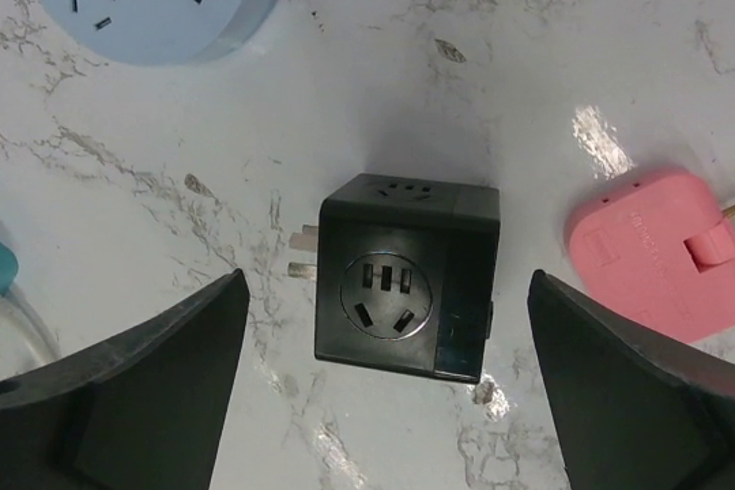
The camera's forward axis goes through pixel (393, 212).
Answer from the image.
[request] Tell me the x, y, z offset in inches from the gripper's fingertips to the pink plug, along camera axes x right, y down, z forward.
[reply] 4.0, -0.2, 1.9
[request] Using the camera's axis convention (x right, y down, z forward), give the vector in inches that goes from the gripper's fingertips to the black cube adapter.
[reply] 0.3, 0.0, 0.9
